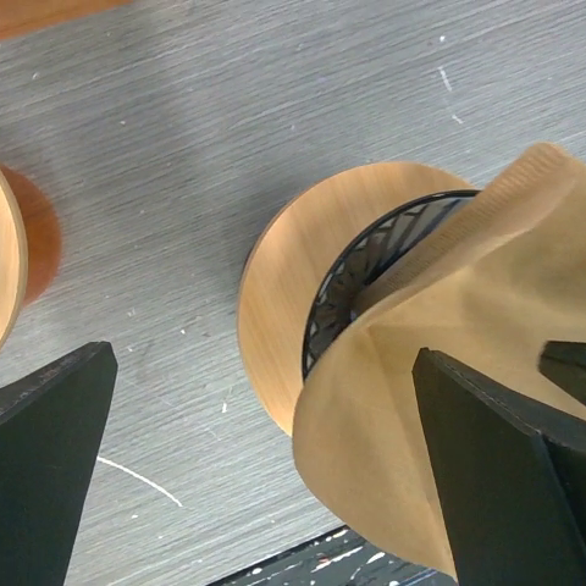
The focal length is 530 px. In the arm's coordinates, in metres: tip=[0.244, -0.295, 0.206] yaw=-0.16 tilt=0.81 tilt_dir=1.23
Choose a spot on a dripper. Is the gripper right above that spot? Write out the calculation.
Dripper: at (277, 281)
Where the gripper would land: (238, 334)
Error right in the picture: about 0.014 m
Error up in the picture: about 0.019 m
Picture right, in the arm's axes = (cos(yaw), sin(yaw)) = (cos(-0.16), sin(-0.16)) = (0.987, -0.159)
Picture up, in the arm's axes = (-sin(yaw), cos(yaw)) = (0.159, 0.987)
Move = error right * picture right + error up * picture up = 0.014 * (0.987, -0.159) + 0.019 * (0.159, 0.987) = (0.017, 0.017) m
New position = tip + move = (0.244, -0.295) + (0.017, 0.017) = (0.261, -0.278) m
Distance to move = sqrt(0.017^2 + 0.017^2) = 0.024 m
Lined up (within 0.02 m)? 0.024 >= 0.02, so no
